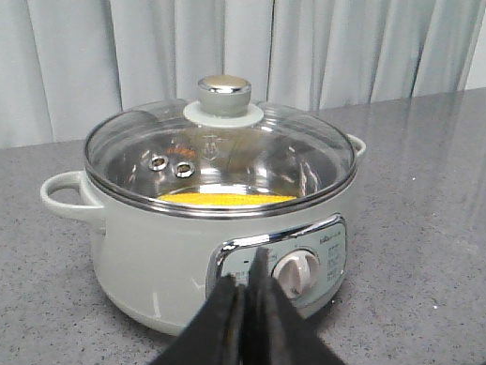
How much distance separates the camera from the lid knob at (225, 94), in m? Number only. 0.373
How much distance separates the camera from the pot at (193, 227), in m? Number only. 0.319
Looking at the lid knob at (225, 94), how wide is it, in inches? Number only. 1.7
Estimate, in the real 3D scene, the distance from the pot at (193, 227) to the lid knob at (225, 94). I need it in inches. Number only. 4.7
